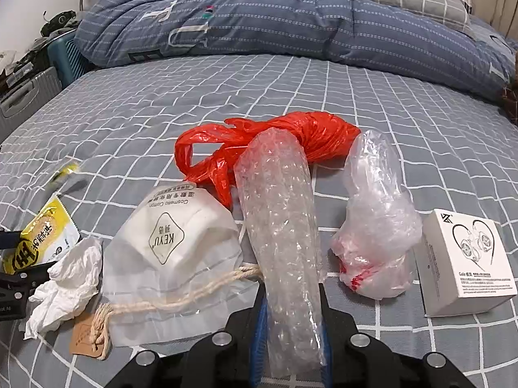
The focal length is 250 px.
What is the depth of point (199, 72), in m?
0.475
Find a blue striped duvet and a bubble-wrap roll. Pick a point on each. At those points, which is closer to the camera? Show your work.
Blue striped duvet: pixel (267, 20), depth ≈ 47.6 cm
Bubble-wrap roll: pixel (283, 227), depth ≈ 11.9 cm
Depths: 11.9 < 47.6
Closer: bubble-wrap roll
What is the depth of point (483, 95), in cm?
56.0
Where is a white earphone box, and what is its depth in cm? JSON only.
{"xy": [470, 259], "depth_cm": 13.9}
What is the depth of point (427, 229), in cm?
16.6
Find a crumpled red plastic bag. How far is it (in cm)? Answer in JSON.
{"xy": [307, 137], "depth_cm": 18.3}
